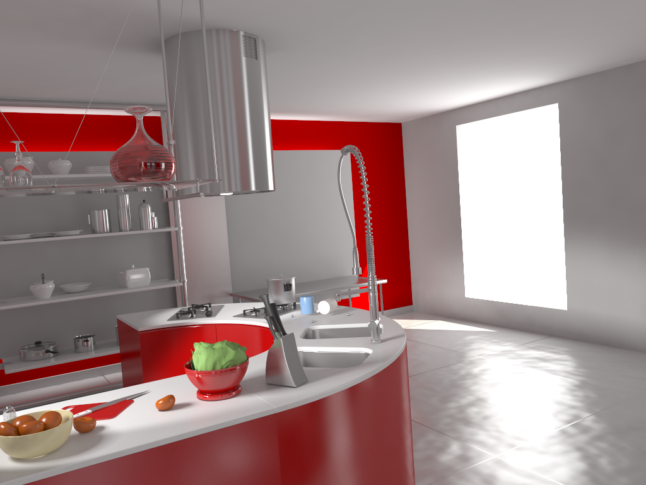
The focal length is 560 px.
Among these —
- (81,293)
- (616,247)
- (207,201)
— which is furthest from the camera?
(207,201)

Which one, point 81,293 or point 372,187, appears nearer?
point 81,293

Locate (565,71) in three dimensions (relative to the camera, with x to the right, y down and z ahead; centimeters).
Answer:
(221, -156, 511)

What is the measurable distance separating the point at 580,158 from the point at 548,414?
9.01 ft

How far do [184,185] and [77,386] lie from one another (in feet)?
13.6

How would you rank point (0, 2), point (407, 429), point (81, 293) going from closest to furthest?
point (407, 429) < point (0, 2) < point (81, 293)

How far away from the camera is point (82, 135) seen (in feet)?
18.0

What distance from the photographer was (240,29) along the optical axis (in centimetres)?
331

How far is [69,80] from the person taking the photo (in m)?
4.19

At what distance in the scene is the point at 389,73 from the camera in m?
4.69

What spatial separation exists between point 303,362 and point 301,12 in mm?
1898

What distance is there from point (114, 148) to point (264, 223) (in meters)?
1.73

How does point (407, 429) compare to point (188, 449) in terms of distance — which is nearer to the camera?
point (188, 449)

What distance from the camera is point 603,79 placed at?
5191 millimetres

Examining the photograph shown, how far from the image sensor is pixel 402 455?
2.38 meters

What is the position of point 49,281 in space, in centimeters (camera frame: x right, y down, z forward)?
(-230, 33, 470)

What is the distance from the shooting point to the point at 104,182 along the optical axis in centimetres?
533

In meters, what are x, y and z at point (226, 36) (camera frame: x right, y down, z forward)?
(-0.57, -1.21, 3.29)

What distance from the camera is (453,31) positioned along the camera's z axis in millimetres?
3639

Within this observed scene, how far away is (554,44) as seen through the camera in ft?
13.6

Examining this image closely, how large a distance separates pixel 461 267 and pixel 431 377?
7.94 feet

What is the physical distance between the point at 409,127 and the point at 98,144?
3952 millimetres

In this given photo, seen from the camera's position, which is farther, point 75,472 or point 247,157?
point 247,157
